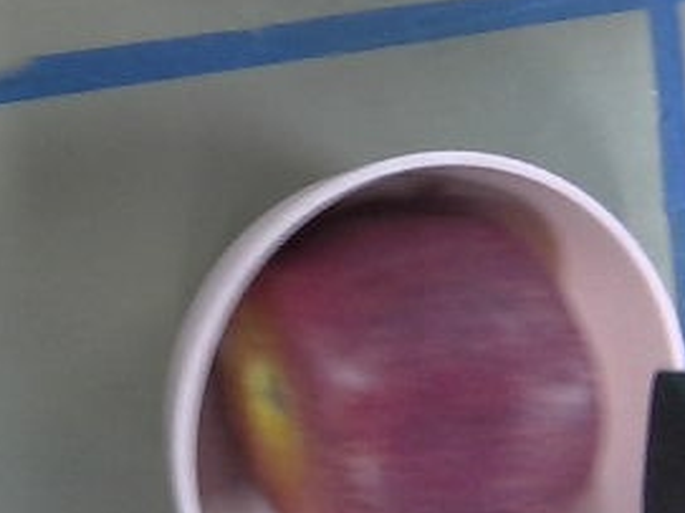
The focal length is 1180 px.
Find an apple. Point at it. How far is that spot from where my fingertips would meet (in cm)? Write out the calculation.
Where the fingertips would meet: at (287, 414), depth ≈ 15.9 cm
Apple: at (403, 365), depth ≈ 23.7 cm
Forward = object depth - fingertip depth = 23.7 - 15.9 = 7.8 cm
Right of the fingertips ≈ 2.9 cm
Down from the fingertips ≈ 0.9 cm
Total distance = sqrt(forward^2 + right^2 + down^2) = sqrt(7.8^2 + 2.9^2 + 0.9^2) = 8.4 cm
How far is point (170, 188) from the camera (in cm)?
28.5
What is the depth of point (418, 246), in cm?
25.4
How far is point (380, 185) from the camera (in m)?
0.26
